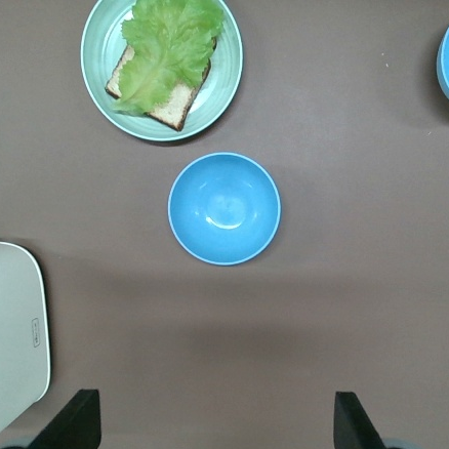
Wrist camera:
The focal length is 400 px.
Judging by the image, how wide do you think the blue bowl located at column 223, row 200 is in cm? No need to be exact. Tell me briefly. About 14 centimetres.
